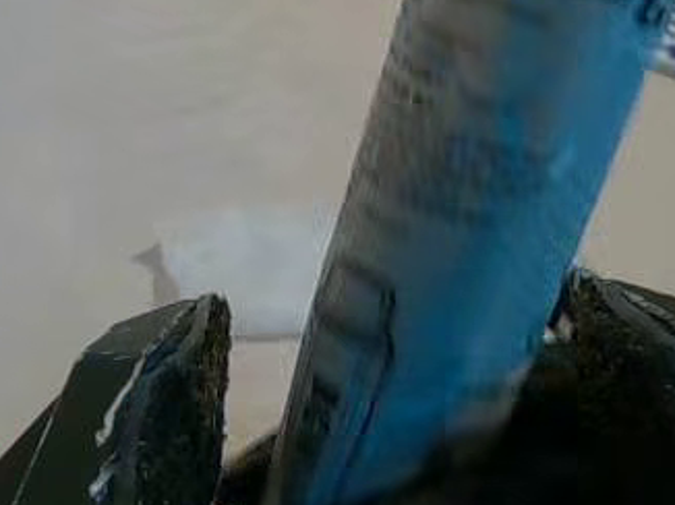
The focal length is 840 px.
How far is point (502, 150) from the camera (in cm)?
7.2
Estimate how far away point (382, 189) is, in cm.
7.9
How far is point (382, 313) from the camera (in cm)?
8.3
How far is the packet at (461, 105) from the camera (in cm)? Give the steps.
Physical span ~ 2.2 cm
Edges: (381, 73), (610, 166)
Apparent span = sqrt((610 - 381)**2 + (166 - 73)**2) = 247 px
Depth = focal length * physical span / apparent span = 840 * 2.2 / 247 = 7.5 cm
